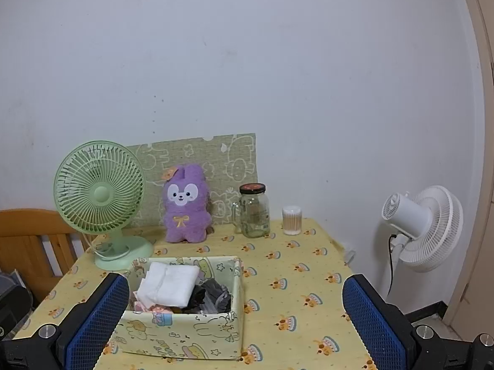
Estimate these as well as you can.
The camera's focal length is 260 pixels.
> Sorting detections by x descending, would the fabric box at (154, 334) come before or after an object sitting exactly at the image centre?
A: before B: after
B
> Which of the white cloth at (165, 285) or the purple plush rabbit would leave less free room in a box after being packed?
A: the white cloth B: the purple plush rabbit
B
> Pulling the white cloth at (165, 285) to centre it in the picture: is the trailing edge its right or left side?
A: left B: right
A
> Would someone be mistaken to describe the white cloth at (165, 285) as smaller than the purple plush rabbit?
A: no B: yes
A
> Which way does the white cloth at (165, 285) travel if it's shoved inward, toward the photo's middle, left or right?
A: left B: right
B
